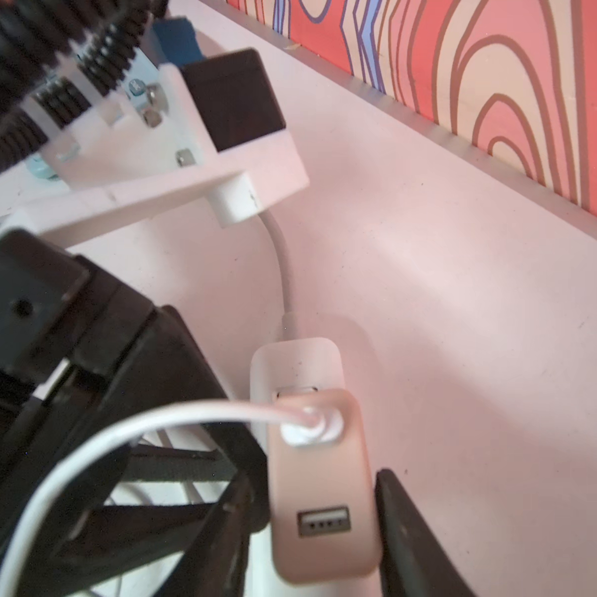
The separation between the fingertips and the pink charger @ (323, 497) measures 18 mm.
